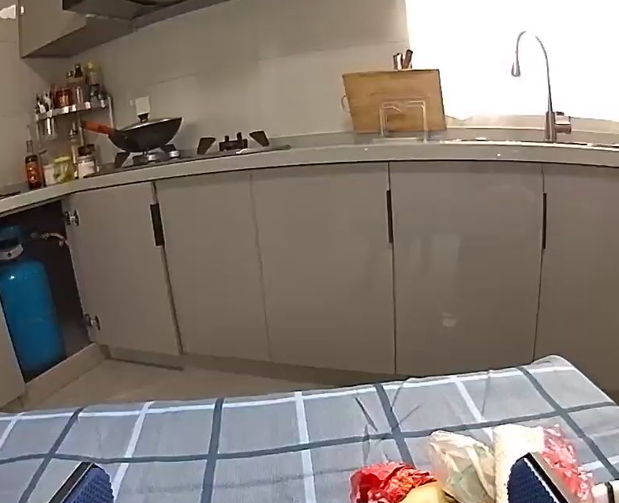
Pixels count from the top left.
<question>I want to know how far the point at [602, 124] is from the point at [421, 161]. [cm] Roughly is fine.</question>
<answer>I'd say 85 centimeters.</answer>
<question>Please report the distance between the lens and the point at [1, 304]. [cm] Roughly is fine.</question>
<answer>The point at [1, 304] sits about 147 centimeters away.</answer>
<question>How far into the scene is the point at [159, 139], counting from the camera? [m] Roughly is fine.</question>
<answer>Approximately 1.87 meters.</answer>
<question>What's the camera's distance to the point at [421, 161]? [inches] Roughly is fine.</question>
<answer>51 inches, roughly.</answer>
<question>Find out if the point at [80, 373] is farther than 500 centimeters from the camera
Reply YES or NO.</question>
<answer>NO</answer>
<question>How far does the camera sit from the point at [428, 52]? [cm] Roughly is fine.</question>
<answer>That's 172 centimeters.</answer>
